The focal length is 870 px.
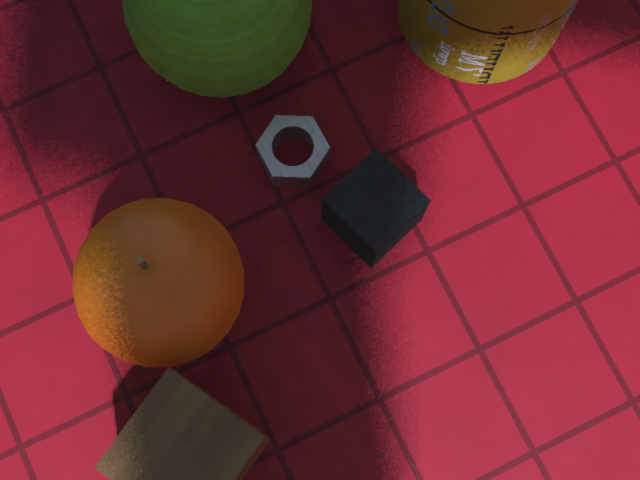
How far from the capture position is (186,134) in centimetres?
36.1

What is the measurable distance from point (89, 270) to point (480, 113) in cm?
17.2

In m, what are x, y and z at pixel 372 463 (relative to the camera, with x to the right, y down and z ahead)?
(0.020, 0.085, 0.331)

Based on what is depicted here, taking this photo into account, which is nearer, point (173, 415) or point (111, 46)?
point (173, 415)

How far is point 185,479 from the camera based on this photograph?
290 mm

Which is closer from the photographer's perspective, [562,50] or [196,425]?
[196,425]

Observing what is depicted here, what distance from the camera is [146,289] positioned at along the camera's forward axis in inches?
11.39

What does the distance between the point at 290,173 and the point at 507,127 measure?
9.4cm

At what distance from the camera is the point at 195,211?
30.9 centimetres

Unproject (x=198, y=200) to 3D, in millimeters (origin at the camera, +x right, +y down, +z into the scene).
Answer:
(-49, -16, 355)

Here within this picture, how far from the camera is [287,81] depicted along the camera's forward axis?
367 mm

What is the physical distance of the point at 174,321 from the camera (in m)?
0.292

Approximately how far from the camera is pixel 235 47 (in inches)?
12.29

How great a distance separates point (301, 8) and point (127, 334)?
0.134 metres

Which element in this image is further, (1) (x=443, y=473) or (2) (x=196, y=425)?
(1) (x=443, y=473)

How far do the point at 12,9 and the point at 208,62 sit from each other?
11.4 centimetres

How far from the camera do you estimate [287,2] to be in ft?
1.037

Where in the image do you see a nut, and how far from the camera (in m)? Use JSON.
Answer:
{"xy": [288, 131], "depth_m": 0.353}
